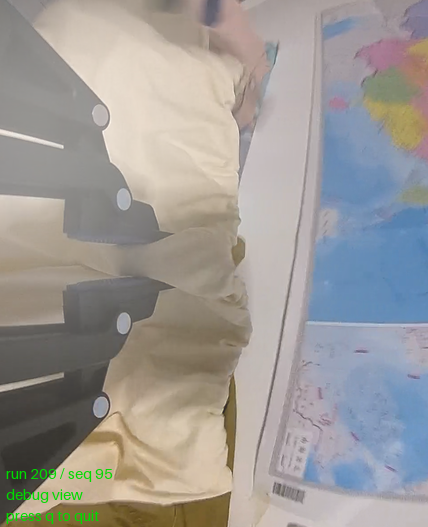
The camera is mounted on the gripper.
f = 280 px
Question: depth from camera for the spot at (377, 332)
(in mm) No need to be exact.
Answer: 167 mm

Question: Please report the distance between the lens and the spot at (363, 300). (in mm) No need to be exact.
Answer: 184 mm

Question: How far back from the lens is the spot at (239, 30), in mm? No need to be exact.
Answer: 352 mm

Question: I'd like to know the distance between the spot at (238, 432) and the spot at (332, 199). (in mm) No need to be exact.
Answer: 228 mm

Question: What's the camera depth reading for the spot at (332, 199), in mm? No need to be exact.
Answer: 238 mm

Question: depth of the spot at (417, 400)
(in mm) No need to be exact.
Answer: 128 mm

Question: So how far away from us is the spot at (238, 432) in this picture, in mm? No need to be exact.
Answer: 204 mm

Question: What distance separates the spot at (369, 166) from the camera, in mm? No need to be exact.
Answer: 223 mm

